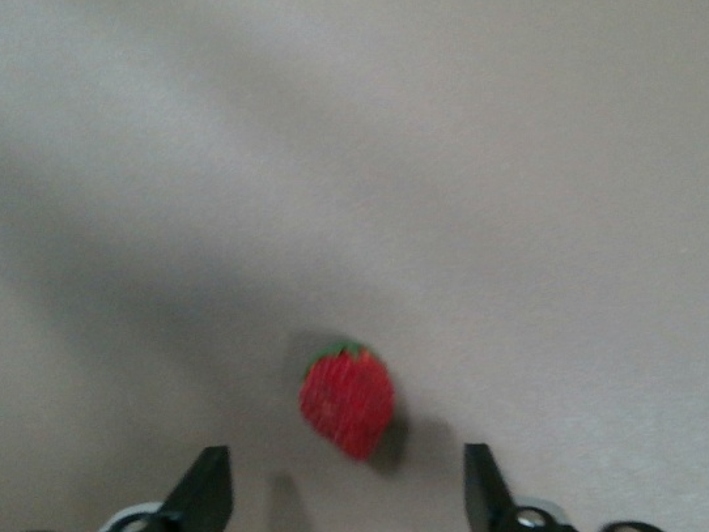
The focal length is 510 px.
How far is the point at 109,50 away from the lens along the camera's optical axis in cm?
22.9

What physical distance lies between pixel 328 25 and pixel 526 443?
7.18 inches

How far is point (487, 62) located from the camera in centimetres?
20.1

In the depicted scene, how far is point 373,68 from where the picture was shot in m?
0.208

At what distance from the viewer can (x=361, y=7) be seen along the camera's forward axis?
216mm

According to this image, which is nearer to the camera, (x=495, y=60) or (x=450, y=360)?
(x=450, y=360)

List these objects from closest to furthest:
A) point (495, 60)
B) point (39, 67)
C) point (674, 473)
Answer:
1. point (674, 473)
2. point (495, 60)
3. point (39, 67)

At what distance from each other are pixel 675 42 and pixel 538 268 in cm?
10.6

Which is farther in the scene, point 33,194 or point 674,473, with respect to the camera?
point 33,194

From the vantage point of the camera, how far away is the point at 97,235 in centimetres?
20.9

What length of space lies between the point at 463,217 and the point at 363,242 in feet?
0.127

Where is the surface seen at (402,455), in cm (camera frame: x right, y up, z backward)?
(1.6, -6.5, -17.1)

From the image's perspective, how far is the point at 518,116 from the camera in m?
0.194

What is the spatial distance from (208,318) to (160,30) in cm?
13.1

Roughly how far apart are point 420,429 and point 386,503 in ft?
0.090

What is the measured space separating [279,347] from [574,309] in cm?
10.7

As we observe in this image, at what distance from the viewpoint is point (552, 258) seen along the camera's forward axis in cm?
17.9

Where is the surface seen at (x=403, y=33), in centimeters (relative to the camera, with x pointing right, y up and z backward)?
(2.0, 9.6, -21.0)

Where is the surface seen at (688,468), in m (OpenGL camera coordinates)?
(0.109, -0.066, -0.156)

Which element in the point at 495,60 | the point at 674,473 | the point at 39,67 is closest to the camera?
the point at 674,473

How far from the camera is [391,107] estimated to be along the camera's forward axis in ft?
0.665

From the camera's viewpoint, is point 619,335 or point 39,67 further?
point 39,67

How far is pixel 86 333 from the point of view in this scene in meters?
0.200
